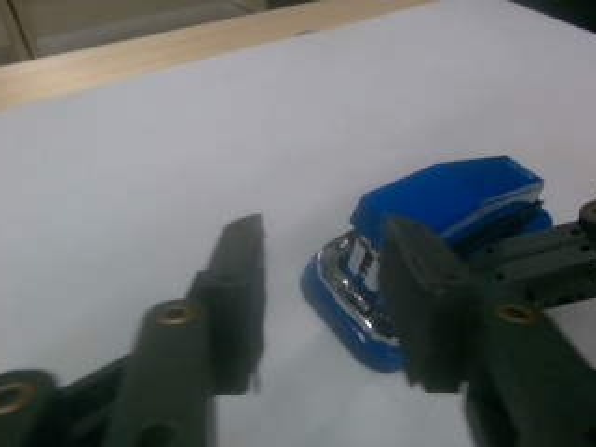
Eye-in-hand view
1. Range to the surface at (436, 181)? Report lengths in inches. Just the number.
5.8
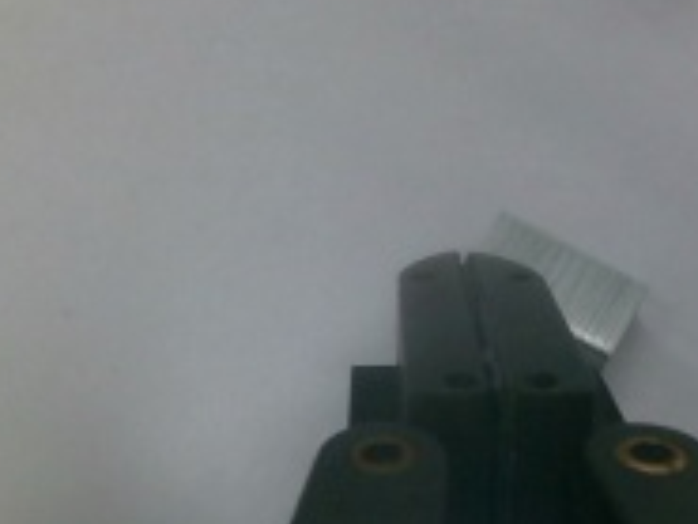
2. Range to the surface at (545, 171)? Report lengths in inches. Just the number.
5.2
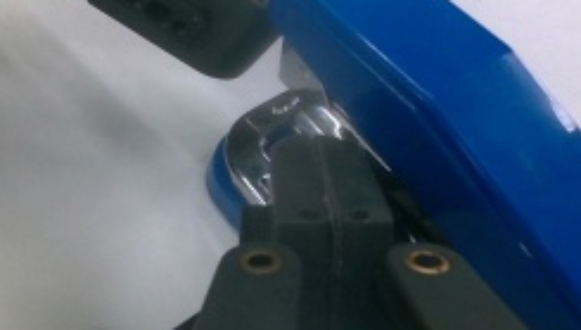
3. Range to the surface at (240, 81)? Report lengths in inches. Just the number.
6.3
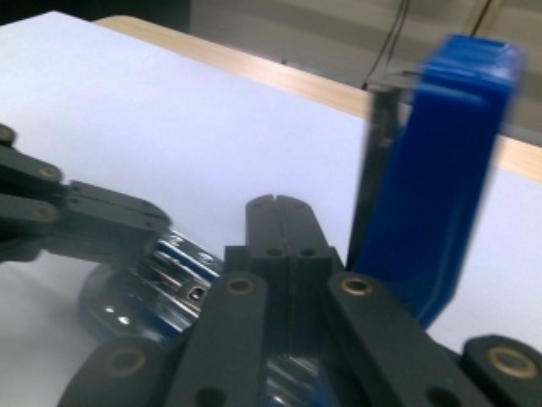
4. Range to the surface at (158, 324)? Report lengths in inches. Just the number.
5.5
